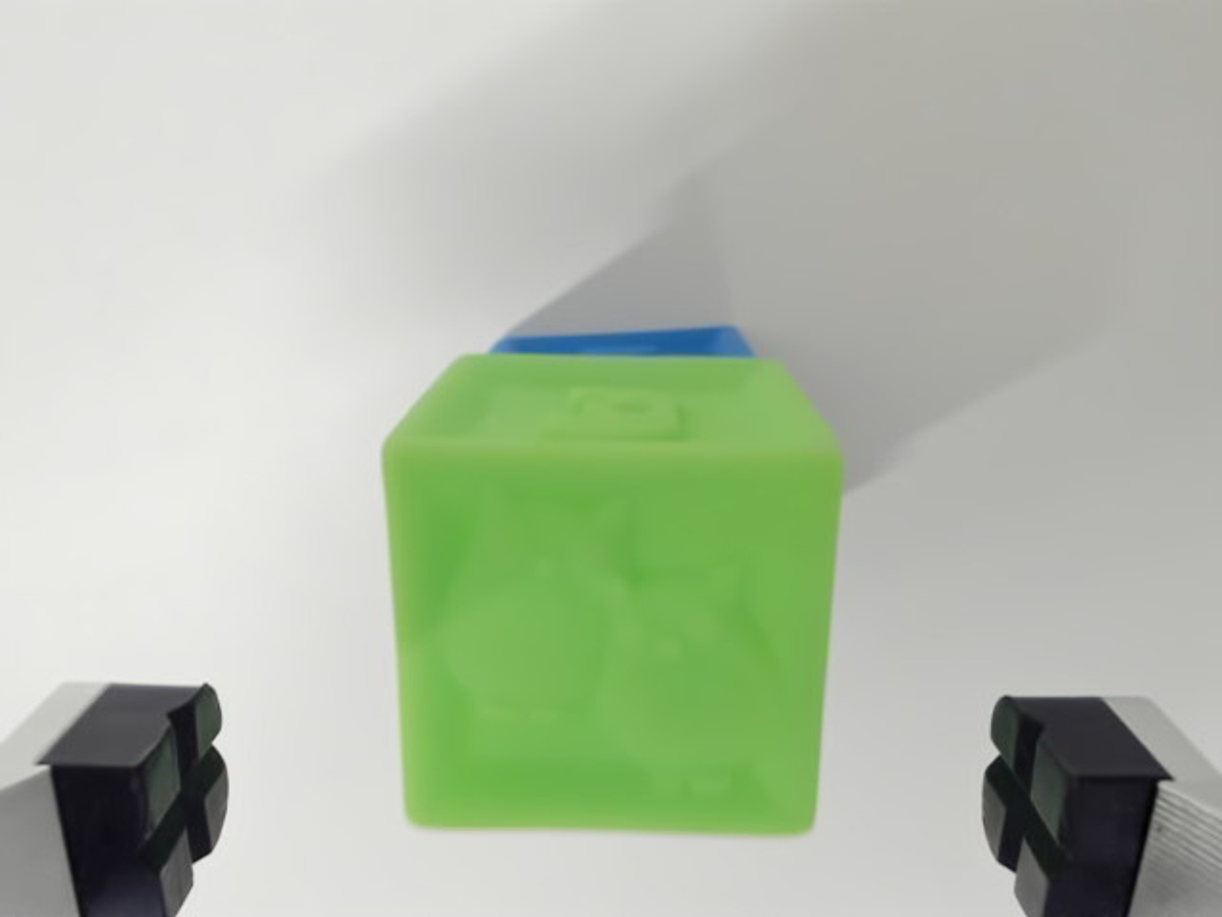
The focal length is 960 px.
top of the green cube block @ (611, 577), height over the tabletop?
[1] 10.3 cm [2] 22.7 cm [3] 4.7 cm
[1] 10.3 cm
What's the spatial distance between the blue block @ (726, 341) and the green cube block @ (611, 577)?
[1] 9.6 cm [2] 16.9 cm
[1] 9.6 cm
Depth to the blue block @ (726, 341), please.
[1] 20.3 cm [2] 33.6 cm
[1] 20.3 cm
